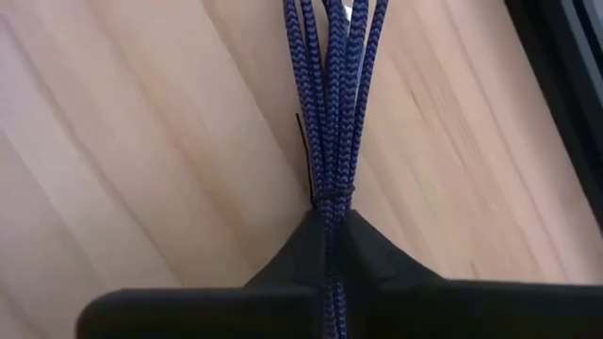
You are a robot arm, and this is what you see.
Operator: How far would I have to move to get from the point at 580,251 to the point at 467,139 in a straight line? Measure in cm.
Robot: 8.4 centimeters.
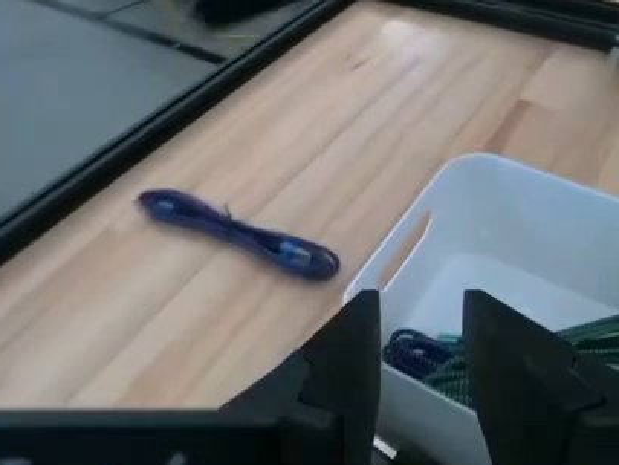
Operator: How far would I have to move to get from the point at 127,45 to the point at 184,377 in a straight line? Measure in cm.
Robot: 249.1 centimeters.
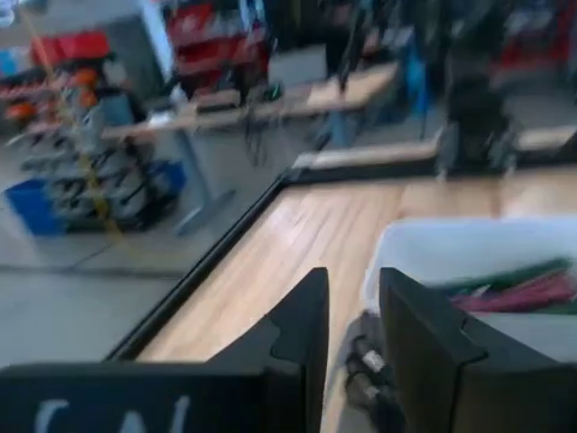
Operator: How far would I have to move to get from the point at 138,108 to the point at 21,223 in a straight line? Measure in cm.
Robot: 226.3 centimeters.
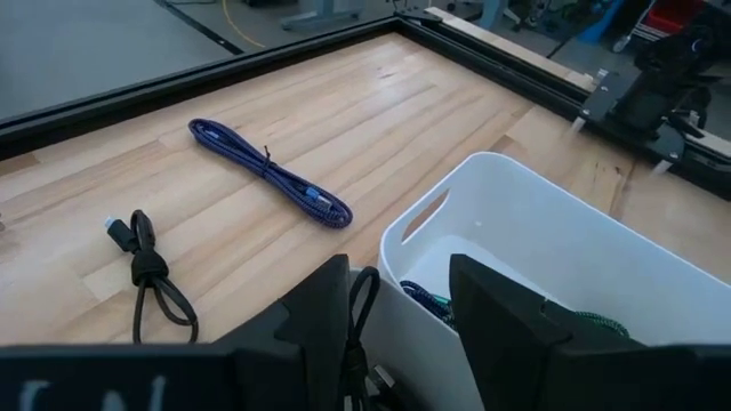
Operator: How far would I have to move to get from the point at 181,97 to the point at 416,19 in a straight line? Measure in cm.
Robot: 39.5 centimeters.
